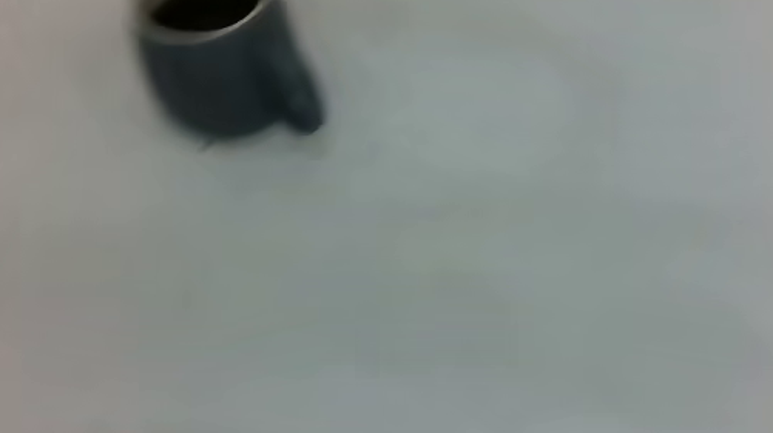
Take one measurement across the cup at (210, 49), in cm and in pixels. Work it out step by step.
Real span ≈ 9.1 cm
Edges: (147, 74), (287, 21)
Apparent span = sqrt((287 - 147)^2 + (74 - 21)^2) = 150 px
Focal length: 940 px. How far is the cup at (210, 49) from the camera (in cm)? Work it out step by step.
Depth = focal length * real span / apparent span = 940 * 9.1 / 150 = 57.0 cm
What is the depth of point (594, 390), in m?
0.508
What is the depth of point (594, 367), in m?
0.514
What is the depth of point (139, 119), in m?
0.598
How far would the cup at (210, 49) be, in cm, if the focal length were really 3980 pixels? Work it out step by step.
Depth = focal length * real span / apparent span = 3980 * 9.1 / 150 = 241.5 cm
